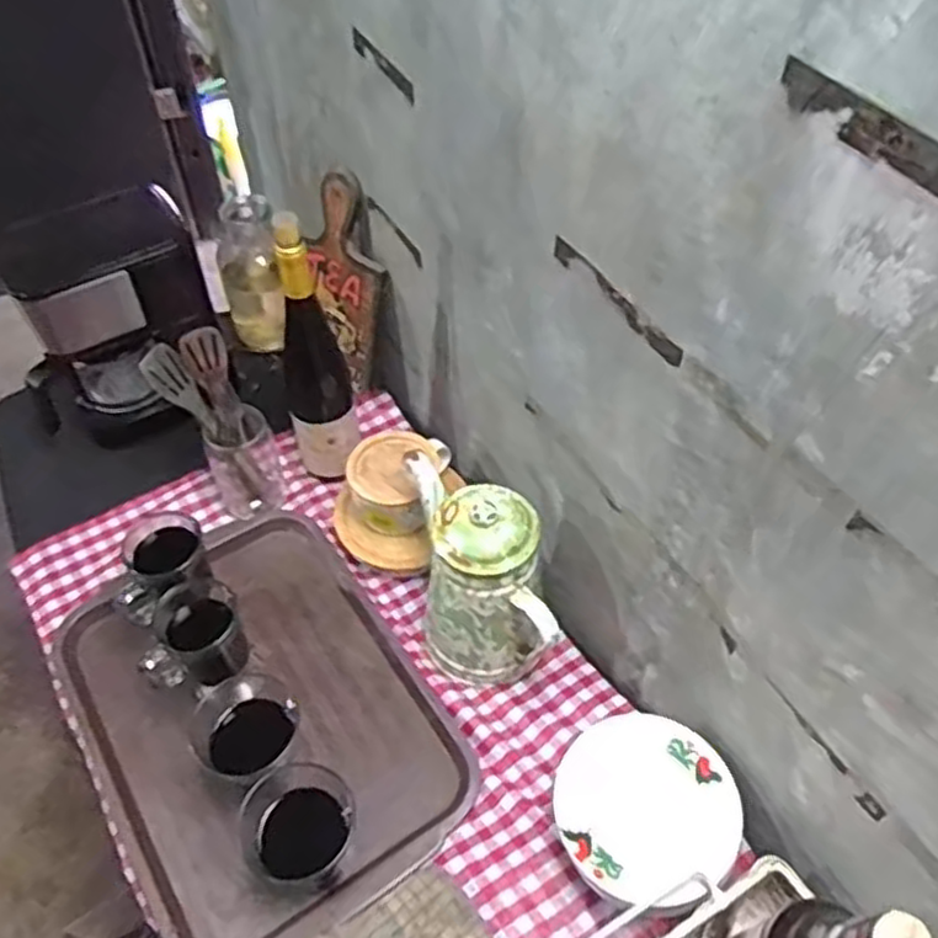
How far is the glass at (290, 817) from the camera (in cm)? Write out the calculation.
Endpoints: (297, 762), (298, 889)
True span: about 10.9 cm
Span in pixels = sqrt((298 - 297)^2 + (889 - 762)^2) = 127 px
Focal length: about 840 px
Depth = focal length * true span / span in pixels = 840 * 10.9 / 127 = 72.1 cm
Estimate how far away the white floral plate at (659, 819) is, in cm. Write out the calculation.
Endpoints: (634, 711), (634, 904)
True span: about 15.9 cm
Span in pixels = 904 - 711 = 193 px
Depth = focal length * true span / span in pixels = 840 * 15.9 / 193 = 69.2 cm
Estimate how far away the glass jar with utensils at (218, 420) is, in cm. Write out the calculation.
Endpoints: (180, 337), (270, 510)
True span: about 21.4 cm
Span in pixels = sqrt((270 - 180)^2 + (510 - 337)^2) = 195 px
Depth = focal length * true span / span in pixels = 840 * 21.4 / 195 = 92.2 cm
